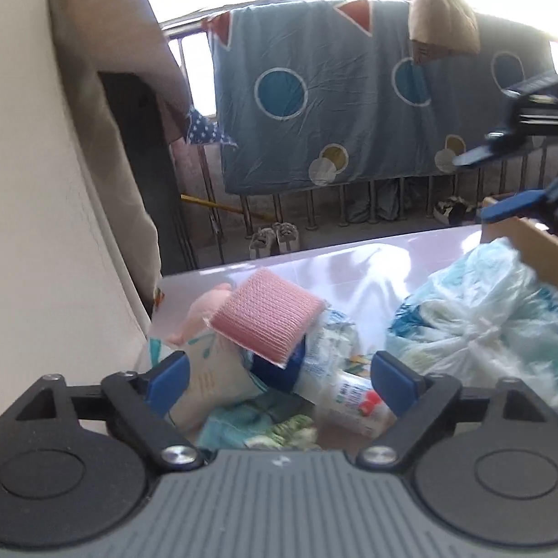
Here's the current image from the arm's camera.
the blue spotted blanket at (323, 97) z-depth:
125.1cm.
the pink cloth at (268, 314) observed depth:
33.9cm.
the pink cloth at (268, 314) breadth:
8.6cm.
